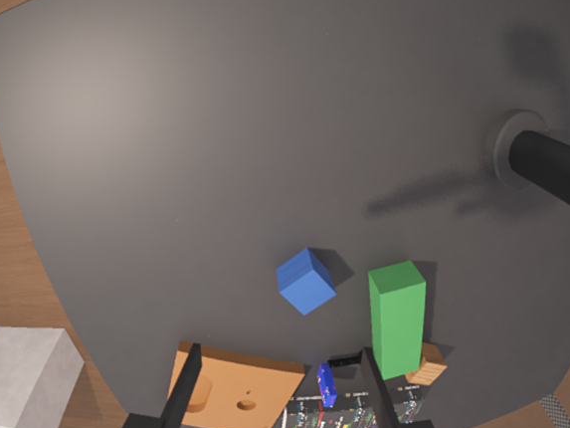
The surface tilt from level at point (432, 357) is 90 deg.
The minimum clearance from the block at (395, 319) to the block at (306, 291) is 5 centimetres.
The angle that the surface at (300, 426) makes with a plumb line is 90 deg.
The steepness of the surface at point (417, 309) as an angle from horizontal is 0 deg.
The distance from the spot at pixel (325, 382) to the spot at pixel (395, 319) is 13 centimetres.
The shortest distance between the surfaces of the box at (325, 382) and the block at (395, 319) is 6 centimetres.
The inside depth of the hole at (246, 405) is 1 centimetre.
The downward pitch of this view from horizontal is 65 deg.
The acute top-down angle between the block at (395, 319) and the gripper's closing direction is 78 deg.
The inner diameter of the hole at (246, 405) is 3 centimetres.
